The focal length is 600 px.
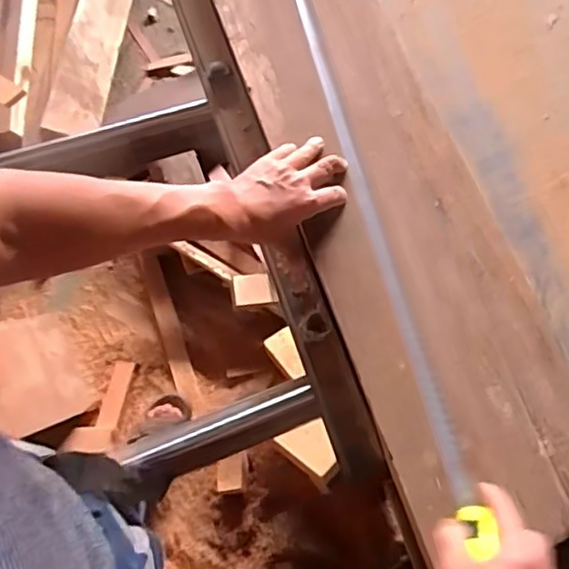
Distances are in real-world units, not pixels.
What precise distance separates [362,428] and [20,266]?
15.25 inches

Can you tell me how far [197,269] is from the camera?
1429mm

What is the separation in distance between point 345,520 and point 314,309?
0.74 meters

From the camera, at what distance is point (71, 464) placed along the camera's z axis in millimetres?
523

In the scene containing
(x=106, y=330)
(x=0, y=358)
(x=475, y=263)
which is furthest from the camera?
(x=106, y=330)

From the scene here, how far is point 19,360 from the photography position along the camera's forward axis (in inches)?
51.69

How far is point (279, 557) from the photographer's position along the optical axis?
1.29m

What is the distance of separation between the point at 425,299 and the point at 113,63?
1.29m

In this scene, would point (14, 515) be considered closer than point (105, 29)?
Yes

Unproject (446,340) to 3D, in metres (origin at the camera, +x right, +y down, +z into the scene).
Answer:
(0.184, 0.060, 0.653)

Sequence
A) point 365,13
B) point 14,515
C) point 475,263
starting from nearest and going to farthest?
point 14,515 → point 475,263 → point 365,13

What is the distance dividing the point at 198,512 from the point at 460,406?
843 millimetres

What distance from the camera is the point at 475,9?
812 millimetres

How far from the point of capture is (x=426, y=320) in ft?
2.17

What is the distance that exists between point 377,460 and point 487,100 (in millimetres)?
486

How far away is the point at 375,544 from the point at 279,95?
0.94 m

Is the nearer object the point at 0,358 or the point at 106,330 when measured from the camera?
the point at 0,358

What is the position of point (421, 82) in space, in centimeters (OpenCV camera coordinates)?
(18.6, -27.4, 75.6)

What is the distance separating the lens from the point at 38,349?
1.35m

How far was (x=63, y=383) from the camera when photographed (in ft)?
4.51

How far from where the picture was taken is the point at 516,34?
794 mm

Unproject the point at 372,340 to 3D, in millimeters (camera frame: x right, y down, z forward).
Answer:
(100, 58, 652)

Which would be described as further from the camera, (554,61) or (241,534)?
(241,534)
